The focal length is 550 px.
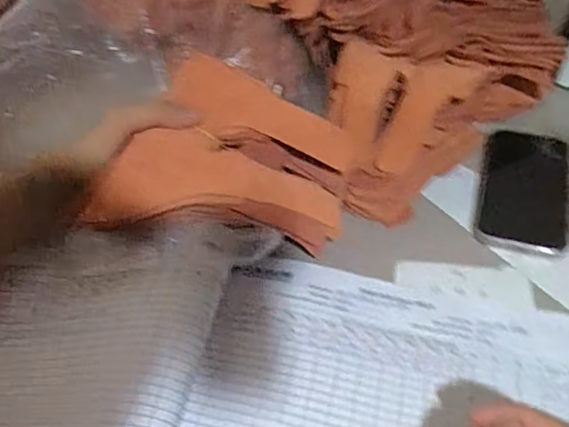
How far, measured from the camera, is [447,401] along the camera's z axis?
1.184 ft

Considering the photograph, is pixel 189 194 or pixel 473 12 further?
pixel 473 12

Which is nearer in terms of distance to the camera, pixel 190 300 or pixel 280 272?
pixel 190 300

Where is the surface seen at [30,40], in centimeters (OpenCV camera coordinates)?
(-21.9, -14.9, 47.3)

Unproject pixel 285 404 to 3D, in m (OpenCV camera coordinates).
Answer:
(0.000, 0.125, 0.360)

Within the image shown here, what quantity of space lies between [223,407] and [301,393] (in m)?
0.052

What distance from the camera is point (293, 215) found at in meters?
0.412

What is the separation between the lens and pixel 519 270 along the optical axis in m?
0.437

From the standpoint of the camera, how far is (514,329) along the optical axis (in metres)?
0.399

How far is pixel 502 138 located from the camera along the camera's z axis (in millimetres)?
543

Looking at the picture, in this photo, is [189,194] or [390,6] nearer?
[189,194]

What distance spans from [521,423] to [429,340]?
0.116 m

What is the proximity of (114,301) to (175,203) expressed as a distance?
0.276ft

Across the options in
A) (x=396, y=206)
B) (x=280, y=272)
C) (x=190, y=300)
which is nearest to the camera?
(x=190, y=300)

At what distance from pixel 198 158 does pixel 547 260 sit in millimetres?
289

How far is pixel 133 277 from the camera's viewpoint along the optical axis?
1.300ft

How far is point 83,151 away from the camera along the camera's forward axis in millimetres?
438

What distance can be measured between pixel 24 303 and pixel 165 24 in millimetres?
354

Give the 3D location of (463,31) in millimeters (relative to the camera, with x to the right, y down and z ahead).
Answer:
(163, -166, 500)

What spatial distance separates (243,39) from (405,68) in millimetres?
174

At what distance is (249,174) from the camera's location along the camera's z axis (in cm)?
41.0

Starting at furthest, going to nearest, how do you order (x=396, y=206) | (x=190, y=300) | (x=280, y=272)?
(x=396, y=206) > (x=280, y=272) > (x=190, y=300)

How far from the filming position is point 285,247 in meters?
0.432
